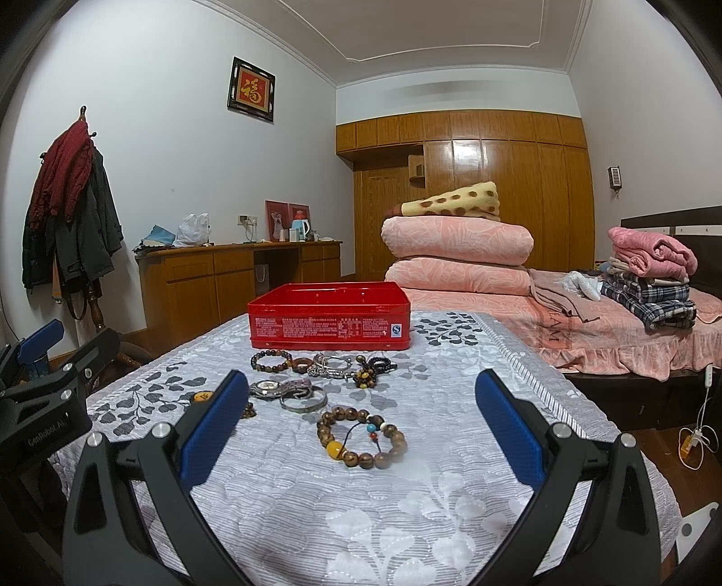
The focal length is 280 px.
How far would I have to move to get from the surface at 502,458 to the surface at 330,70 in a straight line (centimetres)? Somewhere around 449.5 centimetres.
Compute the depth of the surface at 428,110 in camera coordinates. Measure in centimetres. 312.2 centimetres from the camera.
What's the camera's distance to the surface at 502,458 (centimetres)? Its depth is about 16.2 centimetres.
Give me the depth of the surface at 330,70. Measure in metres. Approximately 3.032 metres.
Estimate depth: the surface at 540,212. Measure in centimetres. 280.6 centimetres from the camera.
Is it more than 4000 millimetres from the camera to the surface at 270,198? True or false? False
